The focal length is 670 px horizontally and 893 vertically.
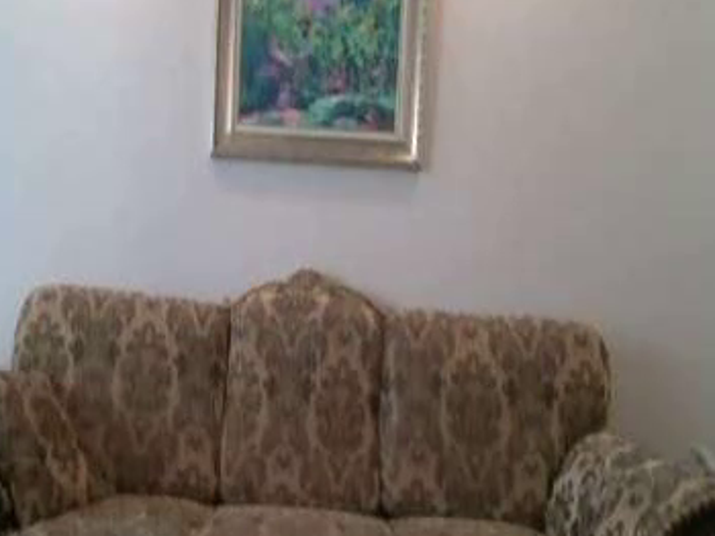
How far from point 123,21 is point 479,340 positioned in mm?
1612

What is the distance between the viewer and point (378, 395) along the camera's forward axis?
225.3 cm

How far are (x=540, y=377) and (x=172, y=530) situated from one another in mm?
1241

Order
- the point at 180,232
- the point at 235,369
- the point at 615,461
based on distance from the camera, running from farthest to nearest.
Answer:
the point at 180,232
the point at 235,369
the point at 615,461

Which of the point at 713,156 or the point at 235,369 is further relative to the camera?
the point at 713,156

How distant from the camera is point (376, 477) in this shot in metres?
2.18

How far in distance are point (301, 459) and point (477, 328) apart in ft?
2.23

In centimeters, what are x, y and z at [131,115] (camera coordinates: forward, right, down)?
(254.4, -87.7, -44.2)

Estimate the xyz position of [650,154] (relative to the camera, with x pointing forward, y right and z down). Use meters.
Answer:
(2.673, 1.088, -0.311)

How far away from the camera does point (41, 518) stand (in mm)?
1700

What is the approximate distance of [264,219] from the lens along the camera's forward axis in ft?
8.40

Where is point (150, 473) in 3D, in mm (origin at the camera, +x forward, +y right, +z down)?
(2108, -686, 507)

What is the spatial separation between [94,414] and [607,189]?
1973 mm

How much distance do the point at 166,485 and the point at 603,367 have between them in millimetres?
1477

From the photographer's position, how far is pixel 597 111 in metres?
2.67

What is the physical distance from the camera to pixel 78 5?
255.2cm

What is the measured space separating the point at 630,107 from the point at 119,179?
1.95 meters

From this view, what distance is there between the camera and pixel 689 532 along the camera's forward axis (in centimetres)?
163.9

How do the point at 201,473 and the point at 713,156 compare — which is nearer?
the point at 201,473

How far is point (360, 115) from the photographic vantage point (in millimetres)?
2597

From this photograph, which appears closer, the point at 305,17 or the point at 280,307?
the point at 280,307

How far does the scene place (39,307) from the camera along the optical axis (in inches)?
86.78

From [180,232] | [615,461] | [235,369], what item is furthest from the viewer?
[180,232]
